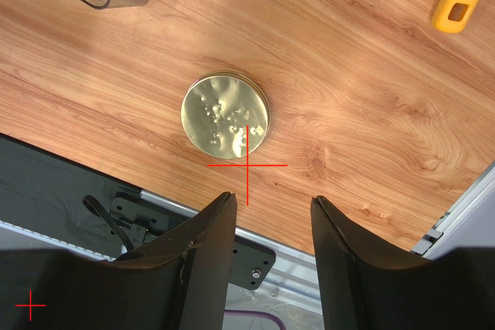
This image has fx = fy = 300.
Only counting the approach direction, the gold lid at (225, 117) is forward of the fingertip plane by 13.2 centimeters.
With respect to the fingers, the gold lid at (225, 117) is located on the left.
